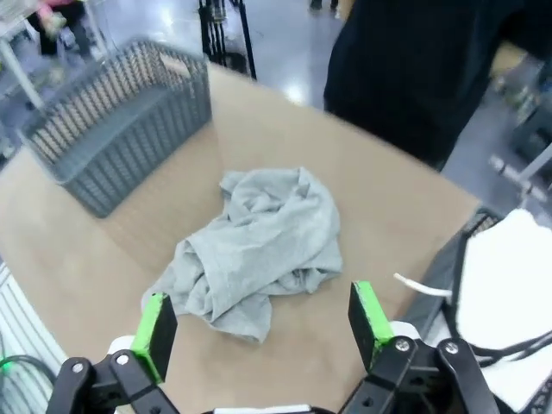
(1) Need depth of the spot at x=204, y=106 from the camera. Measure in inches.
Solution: 20.3 inches
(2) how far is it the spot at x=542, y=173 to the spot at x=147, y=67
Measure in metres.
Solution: 2.349 metres
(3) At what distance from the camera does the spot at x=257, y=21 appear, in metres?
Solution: 2.282 metres
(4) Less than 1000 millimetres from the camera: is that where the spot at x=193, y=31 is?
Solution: No
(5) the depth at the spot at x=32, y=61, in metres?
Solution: 2.159 metres
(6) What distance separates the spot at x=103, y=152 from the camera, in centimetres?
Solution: 37.2 centimetres
